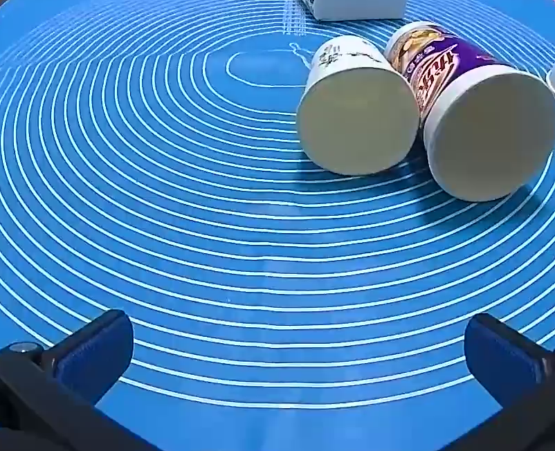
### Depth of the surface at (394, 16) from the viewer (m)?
0.448

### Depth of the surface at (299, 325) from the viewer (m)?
0.223

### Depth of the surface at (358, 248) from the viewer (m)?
0.255

